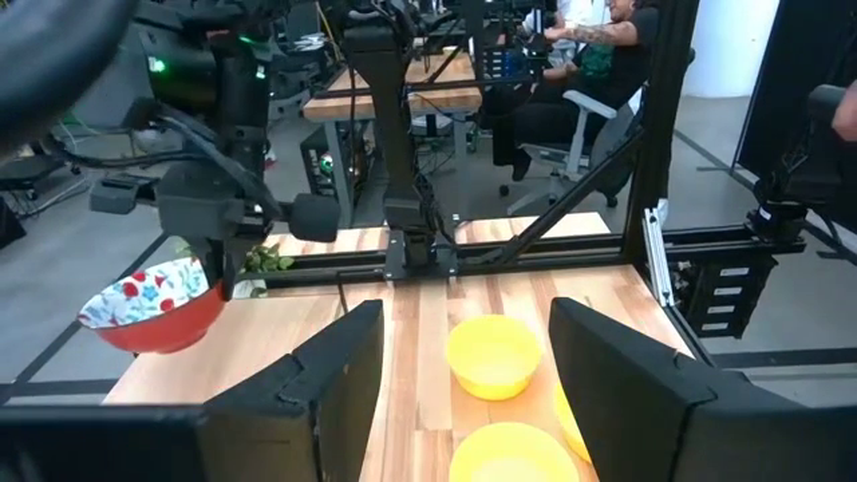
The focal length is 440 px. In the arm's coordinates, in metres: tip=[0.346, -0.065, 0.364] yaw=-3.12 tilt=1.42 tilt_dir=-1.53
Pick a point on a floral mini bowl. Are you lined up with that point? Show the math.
Floral mini bowl: pixel (158, 299)
Where the gripper would land if lowered straight down: below the picture
Offset right in the picture ≈ -0.300 m
Offset up in the picture ≈ 0.257 m
Picture right, in the arm's axes = (cos(yaw), sin(yaw)) = (cos(-3.12), sin(-3.12)) = (-1.000, -0.022)
Picture up, in the arm's axes = (-sin(yaw), cos(yaw)) = (0.022, -1.000)
Move = offset right × picture right + offset up × picture up = -0.300 × (-1.000, -0.022) + 0.257 × (0.022, -1.000) = (0.306, -0.250) m
Target = tip + move = (0.346, -0.065) + (0.306, -0.250) = (0.652, -0.315) m
Length of the move = √(0.306² + (-0.250)²) = 0.395 m
Lined up (within 0.02 m)? 0.395 ≥ 0.02, so no
